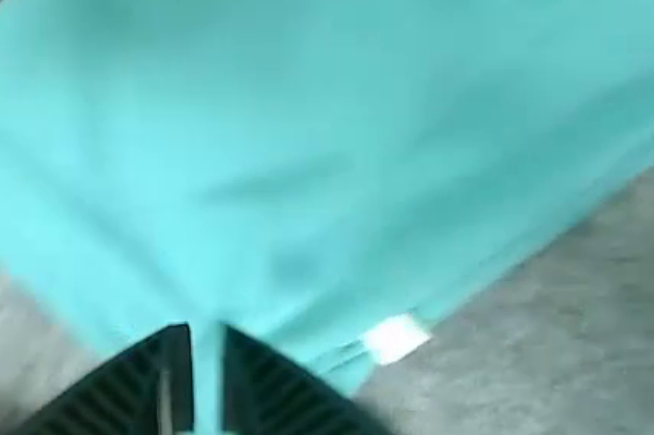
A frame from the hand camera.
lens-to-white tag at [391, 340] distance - 20.8 cm
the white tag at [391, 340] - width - 1.6 cm
